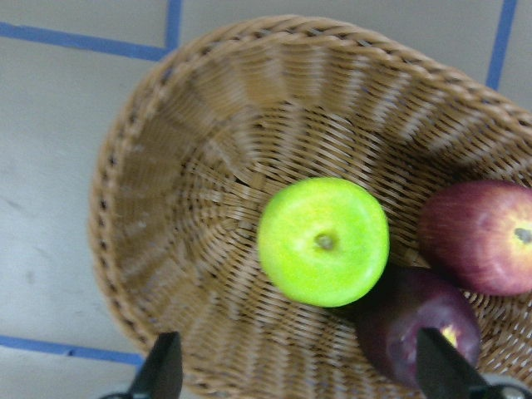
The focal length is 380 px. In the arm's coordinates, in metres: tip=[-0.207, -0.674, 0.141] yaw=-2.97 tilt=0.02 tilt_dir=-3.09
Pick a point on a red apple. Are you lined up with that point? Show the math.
Red apple: pixel (482, 238)
Going straight down, the gripper lands at: (286, 285)
Gap right in the picture ~ 0.113 m
Gap up in the picture ~ 0.029 m
Picture right, in the arm's axes = (cos(yaw), sin(yaw)) = (cos(-2.97), sin(-2.97)) = (-0.985, -0.171)
Picture up, in the arm's axes = (-sin(yaw), cos(yaw)) = (0.171, -0.985)
Move = gap right * picture right + gap up * picture up = 0.113 * (-0.985, -0.171) + 0.029 * (0.171, -0.985) = (-0.106, -0.048) m
New position = tip + move = (-0.207, -0.674) + (-0.106, -0.048) = (-0.313, -0.722) m
Distance to move = sqrt((-0.106)**2 + (-0.048)**2) = 0.116 m
Lined up (within 0.02 m)? 0.116 >= 0.02, so no
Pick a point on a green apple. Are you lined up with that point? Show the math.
Green apple: pixel (323, 241)
Going straight down, the gripper lands at: (286, 285)
Gap right in the picture ~ 0.022 m
Gap up in the picture ~ 0.029 m
Picture right, in the arm's axes = (cos(yaw), sin(yaw)) = (cos(-2.97), sin(-2.97)) = (-0.985, -0.171)
Picture up, in the arm's axes = (-sin(yaw), cos(yaw)) = (0.171, -0.985)
Move = gap right * picture right + gap up * picture up = 0.022 * (-0.985, -0.171) + 0.029 * (0.171, -0.985) = (-0.017, -0.032) m
New position = tip + move = (-0.207, -0.674) + (-0.017, -0.032) = (-0.224, -0.706) m
Distance to move = sqrt((-0.017)**2 + (-0.032)**2) = 0.036 m
Lined up (within 0.02 m)? 0.036 >= 0.02, so no
